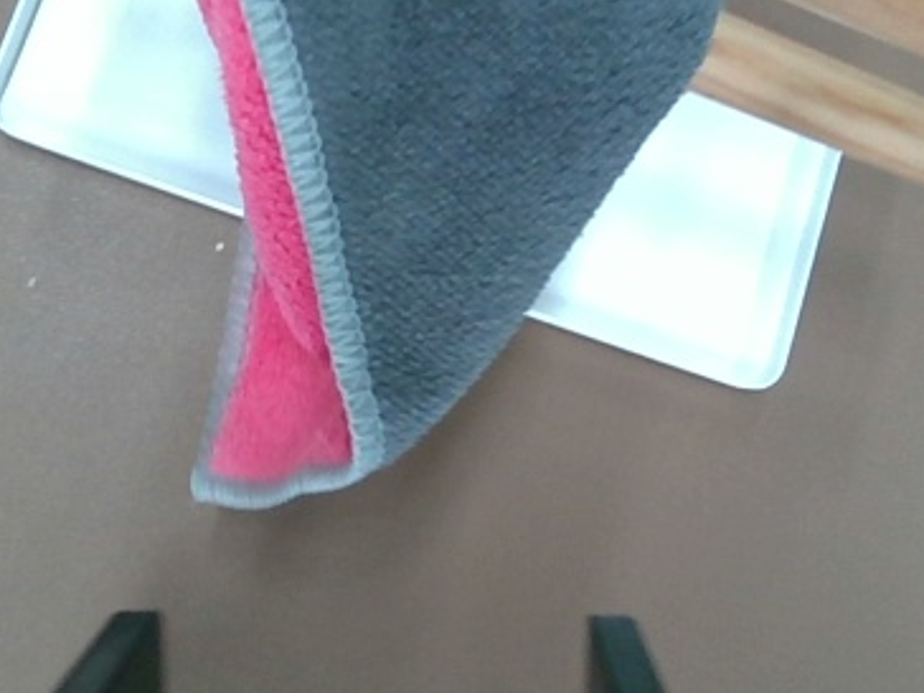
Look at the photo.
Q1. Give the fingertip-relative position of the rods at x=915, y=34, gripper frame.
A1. right 11.3 cm, up 11.1 cm and forward 5.7 cm

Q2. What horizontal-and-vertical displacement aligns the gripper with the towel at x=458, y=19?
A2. right 1.3 cm and up 10.0 cm

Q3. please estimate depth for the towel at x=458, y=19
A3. 13.0 cm

